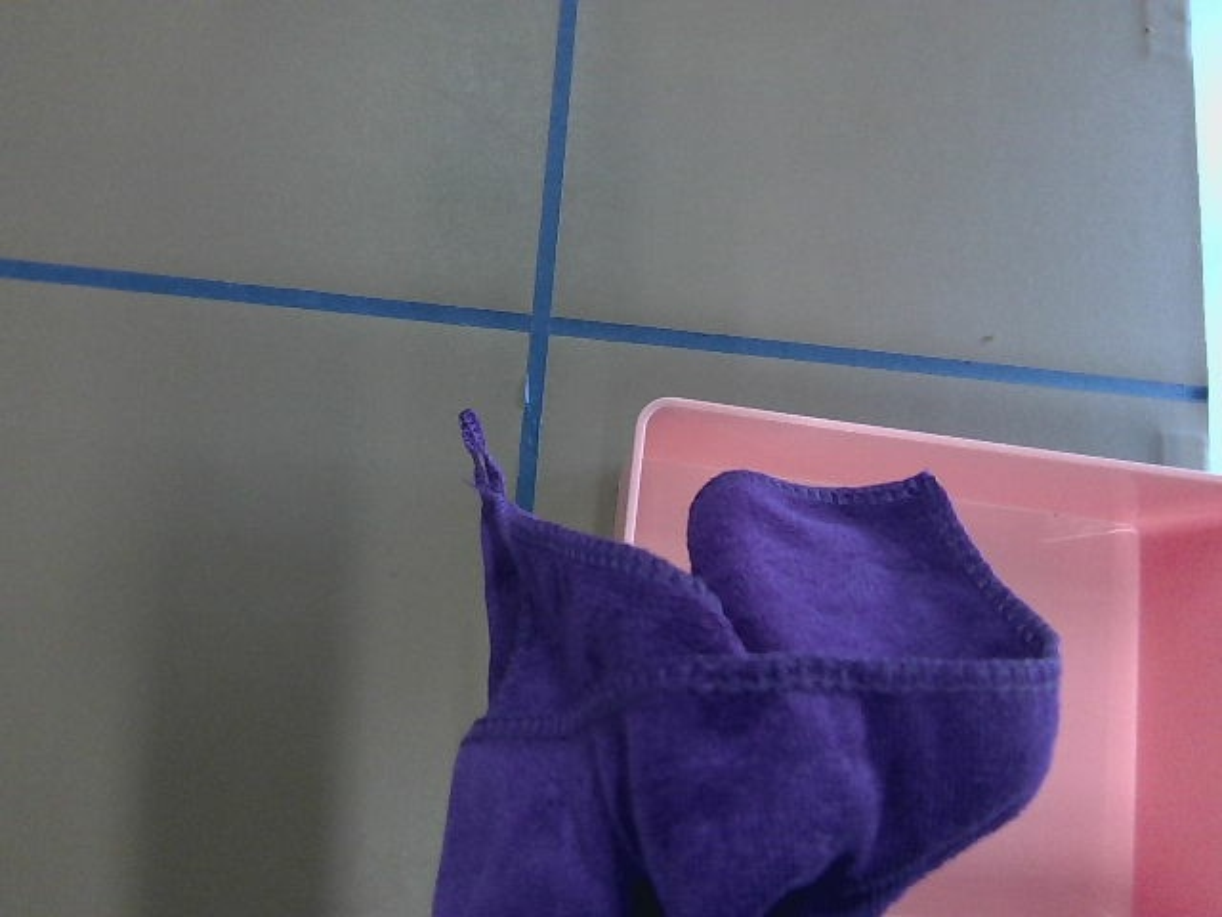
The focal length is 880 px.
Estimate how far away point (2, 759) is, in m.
0.41
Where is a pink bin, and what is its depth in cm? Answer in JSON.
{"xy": [1104, 543], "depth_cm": 50.3}
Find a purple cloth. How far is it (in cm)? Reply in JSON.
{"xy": [783, 726], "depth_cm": 16.0}
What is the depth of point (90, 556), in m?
0.43
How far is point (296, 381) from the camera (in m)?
0.46
